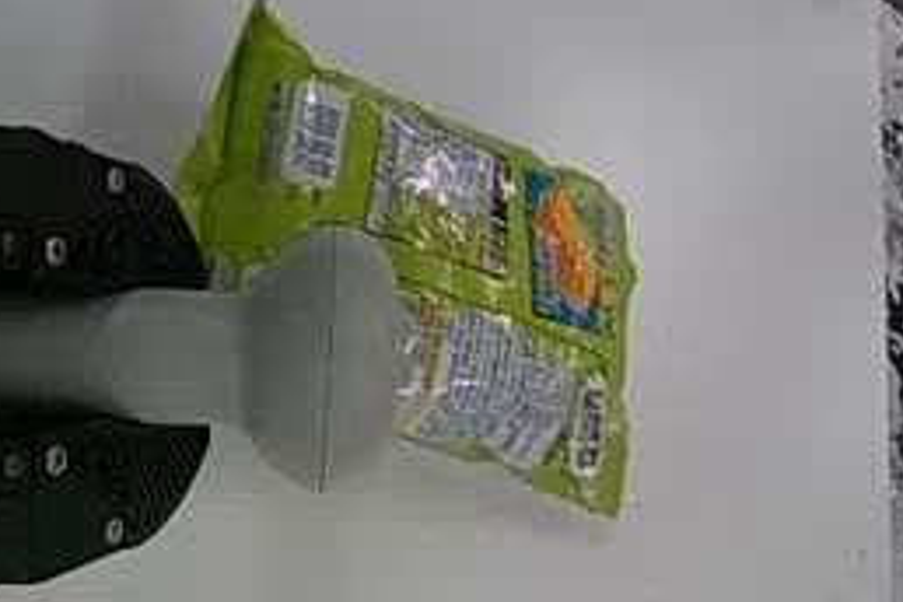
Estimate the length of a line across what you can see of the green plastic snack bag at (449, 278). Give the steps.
Actual span ≈ 21.3 cm
Edges: (205, 134), (623, 382)
Span in pixels = √((623 − 205)² + (382 − 134)²) = 486 px
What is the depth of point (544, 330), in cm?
31.8
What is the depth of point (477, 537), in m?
0.35
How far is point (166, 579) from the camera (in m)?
0.28
